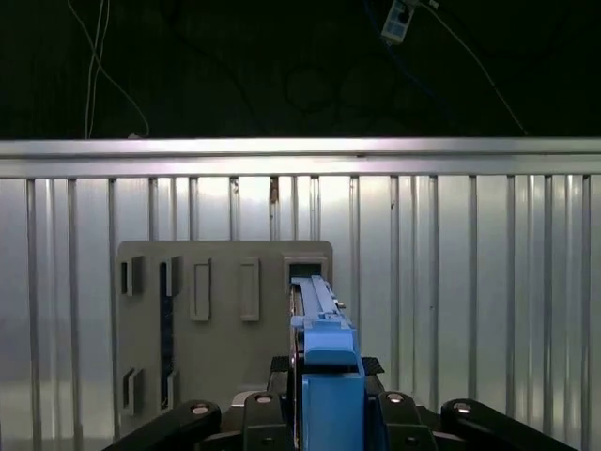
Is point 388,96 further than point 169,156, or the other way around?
point 388,96

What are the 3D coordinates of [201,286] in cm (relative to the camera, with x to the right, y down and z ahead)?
(-9.2, 5.3, 35.4)

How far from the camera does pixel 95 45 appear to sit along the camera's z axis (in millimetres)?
1179

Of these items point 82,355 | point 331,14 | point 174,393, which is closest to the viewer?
point 174,393

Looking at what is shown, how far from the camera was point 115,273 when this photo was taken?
0.371 meters

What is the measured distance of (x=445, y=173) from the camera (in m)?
0.374

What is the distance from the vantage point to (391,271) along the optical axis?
0.375m

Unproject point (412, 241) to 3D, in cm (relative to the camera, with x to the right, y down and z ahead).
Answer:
(11.5, 1.2, 37.6)

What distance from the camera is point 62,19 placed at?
3.869 feet

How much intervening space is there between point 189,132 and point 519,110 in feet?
3.513

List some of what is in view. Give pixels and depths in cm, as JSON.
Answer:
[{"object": "disk", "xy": [316, 294], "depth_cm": 20.0}]

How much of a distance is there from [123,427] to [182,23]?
1190 mm

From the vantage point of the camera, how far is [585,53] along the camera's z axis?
1.203m

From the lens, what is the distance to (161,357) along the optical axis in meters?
0.340

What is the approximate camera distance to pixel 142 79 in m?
1.179

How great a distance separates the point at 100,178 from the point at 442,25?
1.214 meters

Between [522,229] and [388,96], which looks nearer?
[522,229]

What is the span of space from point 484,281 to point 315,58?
1.005 meters
